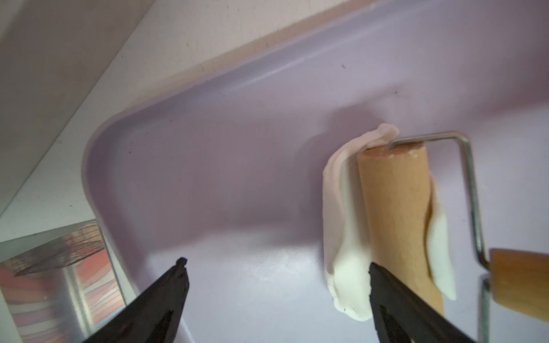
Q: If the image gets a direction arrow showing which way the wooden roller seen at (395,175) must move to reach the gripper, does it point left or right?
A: left
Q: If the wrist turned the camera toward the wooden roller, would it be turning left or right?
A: right
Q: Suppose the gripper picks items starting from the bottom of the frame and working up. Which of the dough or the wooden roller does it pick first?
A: the dough
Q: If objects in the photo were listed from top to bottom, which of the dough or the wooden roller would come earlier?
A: the wooden roller
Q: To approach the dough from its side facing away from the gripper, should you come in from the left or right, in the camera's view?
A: right
